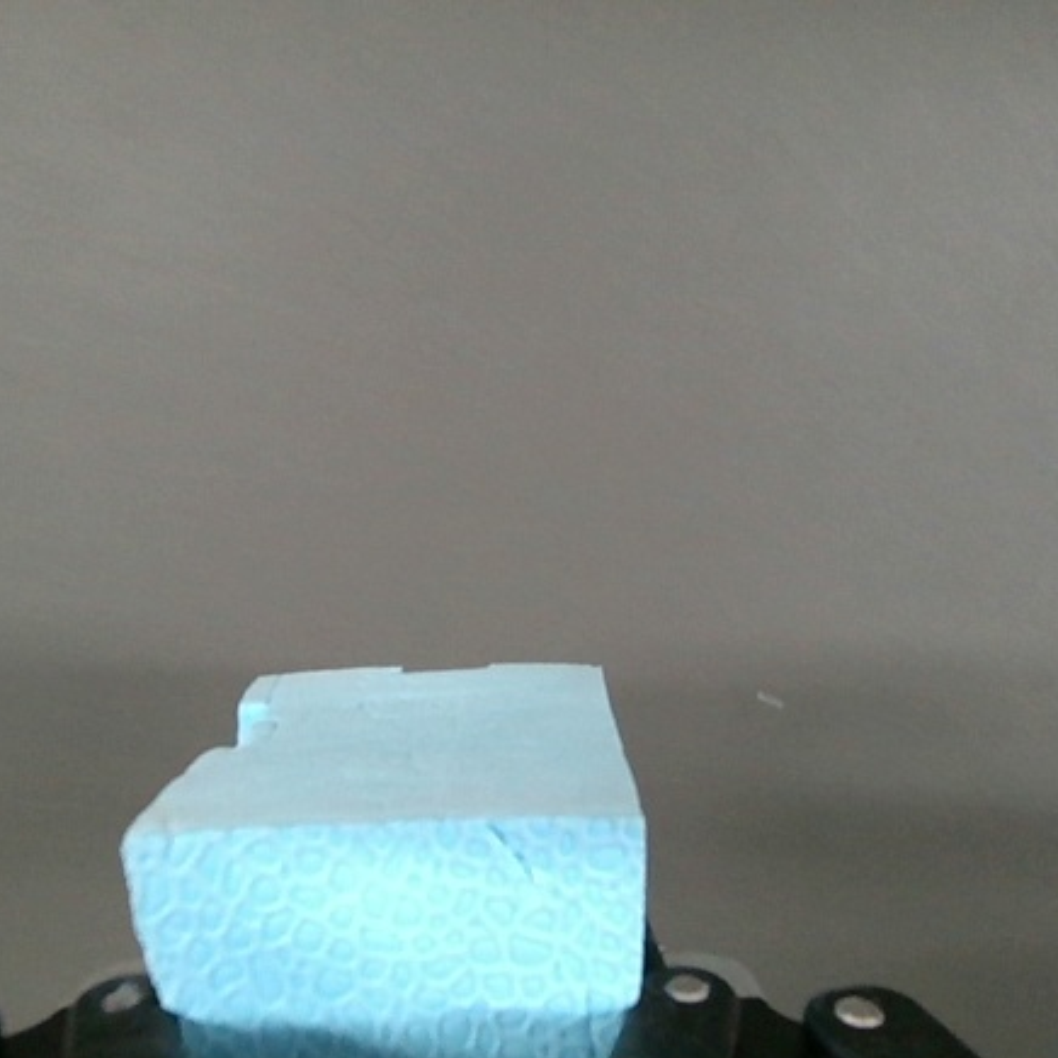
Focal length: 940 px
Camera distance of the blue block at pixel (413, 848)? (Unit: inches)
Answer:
It's 4.2 in away.
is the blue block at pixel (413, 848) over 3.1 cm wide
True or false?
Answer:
True
